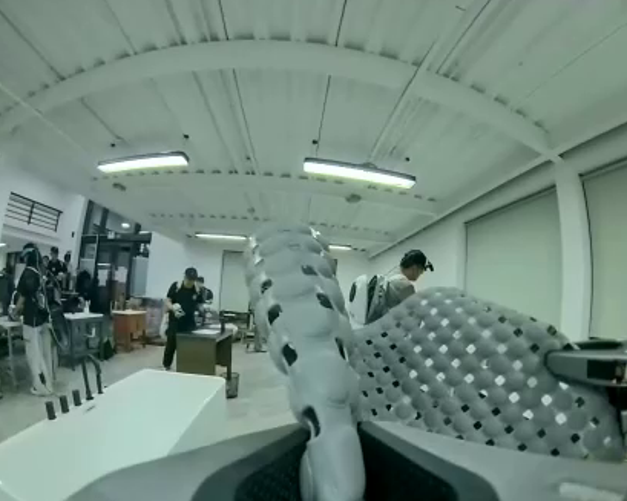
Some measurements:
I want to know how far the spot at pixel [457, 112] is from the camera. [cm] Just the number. 160
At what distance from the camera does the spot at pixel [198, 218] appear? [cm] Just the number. 403
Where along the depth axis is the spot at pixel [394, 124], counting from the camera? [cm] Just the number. 191
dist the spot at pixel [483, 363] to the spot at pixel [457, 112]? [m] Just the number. 2.10
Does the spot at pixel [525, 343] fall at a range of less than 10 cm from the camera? No.
